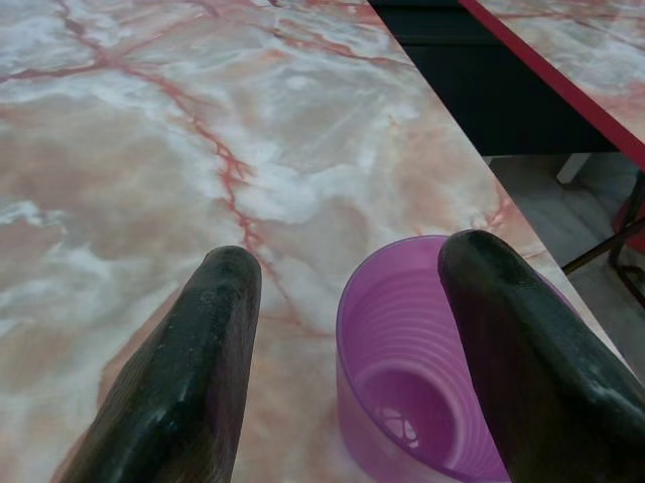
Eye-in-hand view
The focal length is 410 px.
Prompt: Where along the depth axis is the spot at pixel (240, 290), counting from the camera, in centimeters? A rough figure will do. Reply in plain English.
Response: The range from the camera to the spot at pixel (240, 290) is 8 centimeters.

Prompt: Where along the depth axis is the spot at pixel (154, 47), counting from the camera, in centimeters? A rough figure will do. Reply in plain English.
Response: The range from the camera to the spot at pixel (154, 47) is 38 centimeters.

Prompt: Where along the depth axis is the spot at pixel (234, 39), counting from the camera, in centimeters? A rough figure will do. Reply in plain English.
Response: The range from the camera to the spot at pixel (234, 39) is 40 centimeters.

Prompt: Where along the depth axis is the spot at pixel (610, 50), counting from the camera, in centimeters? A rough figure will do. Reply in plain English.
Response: The range from the camera to the spot at pixel (610, 50) is 48 centimeters.

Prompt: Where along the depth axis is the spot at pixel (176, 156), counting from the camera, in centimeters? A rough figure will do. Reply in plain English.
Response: The range from the camera to the spot at pixel (176, 156) is 28 centimeters.

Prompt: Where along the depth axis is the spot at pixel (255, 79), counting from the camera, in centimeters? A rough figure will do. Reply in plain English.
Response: The range from the camera to the spot at pixel (255, 79) is 35 centimeters.

